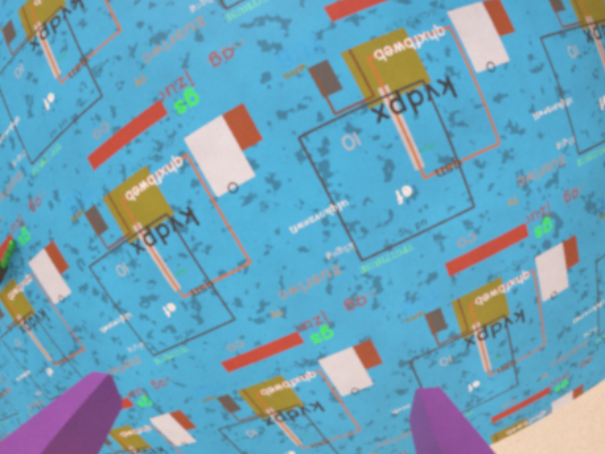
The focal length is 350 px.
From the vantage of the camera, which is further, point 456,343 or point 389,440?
point 389,440

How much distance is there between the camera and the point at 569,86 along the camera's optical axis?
0.161 meters

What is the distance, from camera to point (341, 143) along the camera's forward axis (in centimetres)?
17.9

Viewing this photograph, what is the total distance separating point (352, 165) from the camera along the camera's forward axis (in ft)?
0.598

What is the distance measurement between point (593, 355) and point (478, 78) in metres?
0.254

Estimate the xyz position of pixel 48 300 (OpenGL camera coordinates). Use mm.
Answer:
(-195, -51, -214)

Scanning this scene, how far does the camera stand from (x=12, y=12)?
15.4 cm

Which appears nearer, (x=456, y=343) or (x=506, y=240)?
(x=506, y=240)

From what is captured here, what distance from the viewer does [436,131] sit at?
175 mm

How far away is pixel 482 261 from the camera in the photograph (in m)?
0.195

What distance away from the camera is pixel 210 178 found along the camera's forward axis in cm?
18.7

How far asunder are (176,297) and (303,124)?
13.0 centimetres

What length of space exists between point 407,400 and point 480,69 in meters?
0.227

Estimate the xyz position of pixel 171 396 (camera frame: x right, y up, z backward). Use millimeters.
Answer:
(-103, -128, -233)

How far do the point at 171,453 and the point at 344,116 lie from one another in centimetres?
30.9

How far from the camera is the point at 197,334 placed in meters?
0.215
